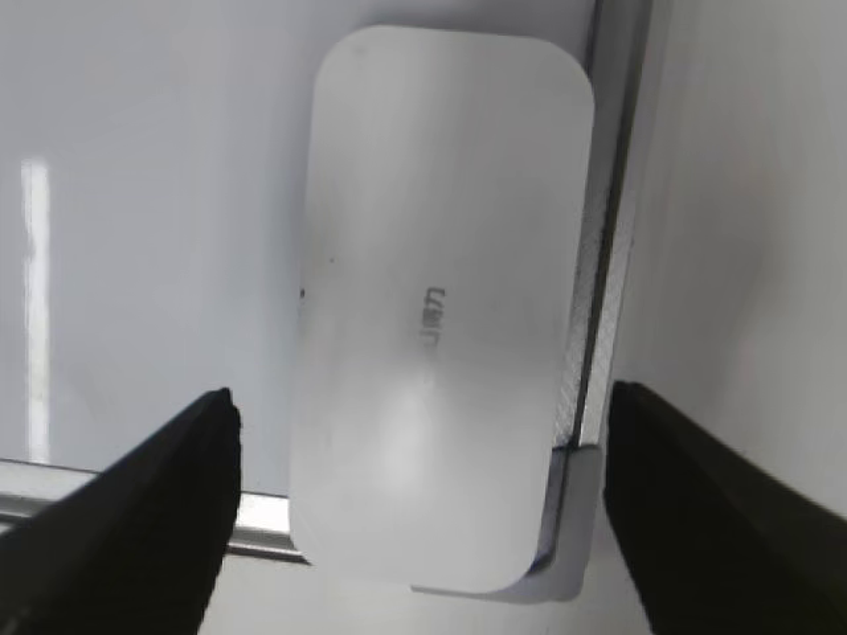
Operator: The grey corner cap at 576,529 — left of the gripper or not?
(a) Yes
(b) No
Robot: b
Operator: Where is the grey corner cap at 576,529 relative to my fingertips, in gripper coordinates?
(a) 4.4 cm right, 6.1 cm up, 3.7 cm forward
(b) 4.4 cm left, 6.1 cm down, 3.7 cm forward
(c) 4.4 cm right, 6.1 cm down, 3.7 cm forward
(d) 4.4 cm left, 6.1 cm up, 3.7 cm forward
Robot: c
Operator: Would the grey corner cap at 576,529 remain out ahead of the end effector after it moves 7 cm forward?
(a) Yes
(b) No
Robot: b
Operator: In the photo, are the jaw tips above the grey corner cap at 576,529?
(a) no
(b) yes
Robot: b
